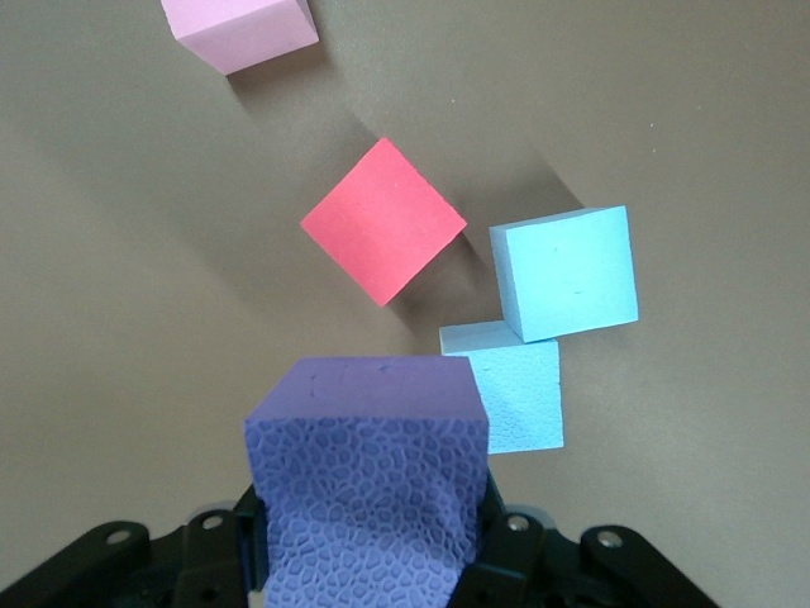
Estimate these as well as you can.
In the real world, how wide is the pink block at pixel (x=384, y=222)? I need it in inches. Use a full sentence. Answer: The span of the pink block at pixel (x=384, y=222) from edge to edge is 2.4 inches.
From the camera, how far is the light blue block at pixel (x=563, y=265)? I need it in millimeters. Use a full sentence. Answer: Seen from the camera, the light blue block at pixel (x=563, y=265) lies at a depth of 249 millimeters.
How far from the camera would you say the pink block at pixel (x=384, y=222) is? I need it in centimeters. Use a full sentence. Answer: The pink block at pixel (x=384, y=222) lies at roughly 24.7 centimeters from the camera.
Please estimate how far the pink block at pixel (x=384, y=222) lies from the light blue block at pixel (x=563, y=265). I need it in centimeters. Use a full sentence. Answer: The distance from the pink block at pixel (x=384, y=222) to the light blue block at pixel (x=563, y=265) is 9.4 centimeters.
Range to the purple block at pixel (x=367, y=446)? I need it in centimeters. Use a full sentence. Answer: Measured from the camera, the purple block at pixel (x=367, y=446) is 12.4 centimeters away.
